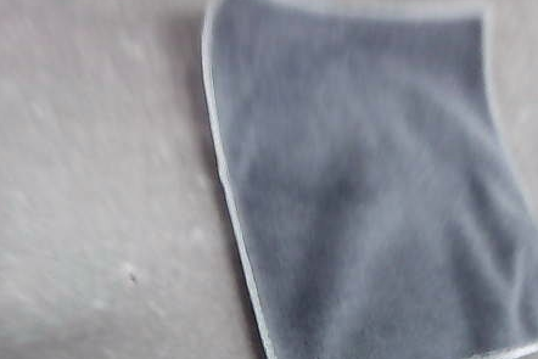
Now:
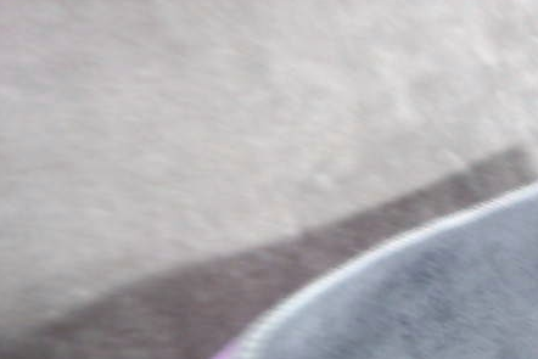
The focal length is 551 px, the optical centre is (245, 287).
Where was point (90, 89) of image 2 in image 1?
out of view
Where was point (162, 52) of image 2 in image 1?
out of view
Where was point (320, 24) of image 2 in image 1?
out of view
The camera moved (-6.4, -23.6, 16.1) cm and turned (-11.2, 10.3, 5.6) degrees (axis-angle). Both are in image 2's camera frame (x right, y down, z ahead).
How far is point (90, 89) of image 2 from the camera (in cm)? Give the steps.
In image 1: out of view, so can't triangulate
Depth by eye ≈ 14.2 cm
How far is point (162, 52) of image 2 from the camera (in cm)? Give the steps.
In image 1: out of view, so can't triangulate
Depth by eye ≈ 15.4 cm
